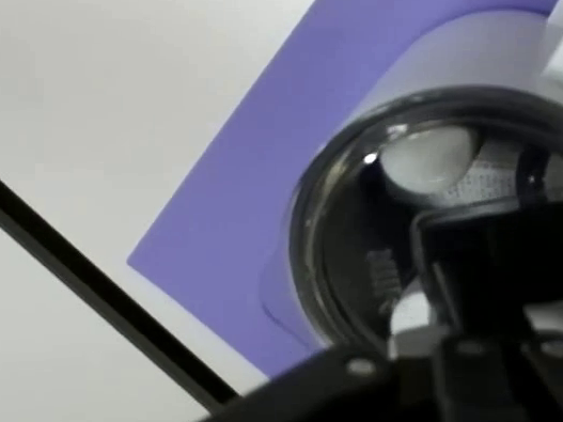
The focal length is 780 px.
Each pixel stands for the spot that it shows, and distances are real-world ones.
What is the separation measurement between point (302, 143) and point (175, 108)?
0.162 feet

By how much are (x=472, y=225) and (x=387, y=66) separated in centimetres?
10.2

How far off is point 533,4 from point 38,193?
205 mm

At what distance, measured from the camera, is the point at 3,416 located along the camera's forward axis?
392mm

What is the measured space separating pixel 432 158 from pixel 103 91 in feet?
0.537

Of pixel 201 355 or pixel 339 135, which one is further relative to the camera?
pixel 201 355

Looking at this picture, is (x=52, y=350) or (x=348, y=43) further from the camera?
(x=52, y=350)

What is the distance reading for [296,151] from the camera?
0.282m

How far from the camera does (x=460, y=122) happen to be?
0.535 feet

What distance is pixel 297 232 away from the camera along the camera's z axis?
181mm

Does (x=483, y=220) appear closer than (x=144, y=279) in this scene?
Yes

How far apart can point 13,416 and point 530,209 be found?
1.004ft

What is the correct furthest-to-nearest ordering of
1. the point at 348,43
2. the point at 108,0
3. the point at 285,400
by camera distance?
1. the point at 108,0
2. the point at 348,43
3. the point at 285,400

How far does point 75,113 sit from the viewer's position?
30.6 centimetres

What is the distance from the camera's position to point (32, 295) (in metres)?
0.352

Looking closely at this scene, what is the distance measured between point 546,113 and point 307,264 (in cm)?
6.5

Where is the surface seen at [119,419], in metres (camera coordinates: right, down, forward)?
(-0.075, 0.097, 0.368)

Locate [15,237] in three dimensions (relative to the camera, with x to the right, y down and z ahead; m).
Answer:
(-0.113, 0.012, 0.343)

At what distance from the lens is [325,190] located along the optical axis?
0.578 feet

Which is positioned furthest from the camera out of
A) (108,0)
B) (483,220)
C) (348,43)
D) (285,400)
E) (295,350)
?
(295,350)

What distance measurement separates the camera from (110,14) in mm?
284

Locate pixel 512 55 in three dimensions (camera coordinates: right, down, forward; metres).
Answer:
(0.054, -0.036, 0.180)

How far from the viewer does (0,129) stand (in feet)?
1.051
